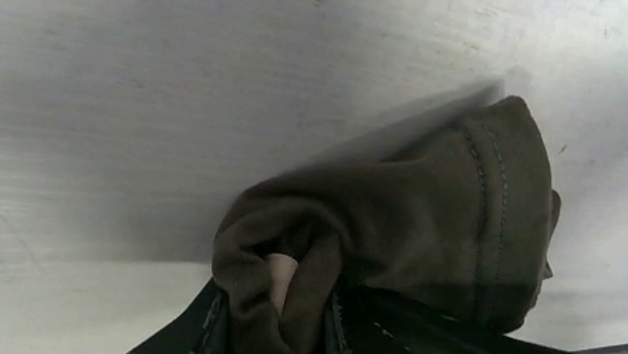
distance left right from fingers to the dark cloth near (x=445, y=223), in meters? 0.039m right
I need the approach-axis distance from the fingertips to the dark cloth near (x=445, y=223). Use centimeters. 0.5cm
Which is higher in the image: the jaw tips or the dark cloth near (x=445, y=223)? the dark cloth near (x=445, y=223)
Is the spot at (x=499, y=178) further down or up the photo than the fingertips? up
